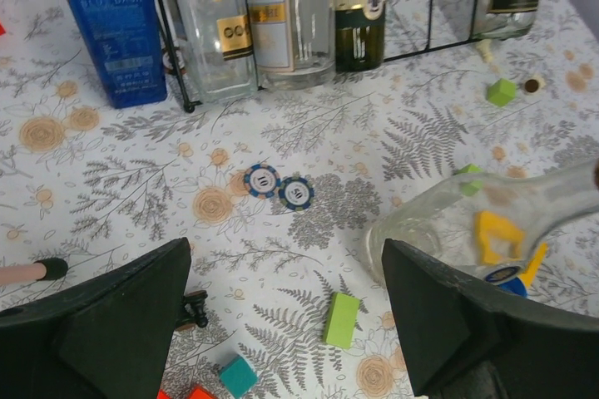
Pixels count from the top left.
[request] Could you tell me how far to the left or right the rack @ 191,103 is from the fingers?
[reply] 10 centimetres left.
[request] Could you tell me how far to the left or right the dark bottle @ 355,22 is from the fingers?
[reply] 7 centimetres right.
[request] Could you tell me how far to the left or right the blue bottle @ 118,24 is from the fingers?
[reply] 13 centimetres left.
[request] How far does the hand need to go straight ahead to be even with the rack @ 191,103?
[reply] Approx. 25 centimetres.
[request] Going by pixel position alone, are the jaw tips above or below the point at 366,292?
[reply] Above.
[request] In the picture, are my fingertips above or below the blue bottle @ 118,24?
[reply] Below.
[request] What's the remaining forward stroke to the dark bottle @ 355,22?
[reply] Approx. 32 centimetres.
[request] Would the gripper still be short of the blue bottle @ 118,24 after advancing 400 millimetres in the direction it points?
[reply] No.
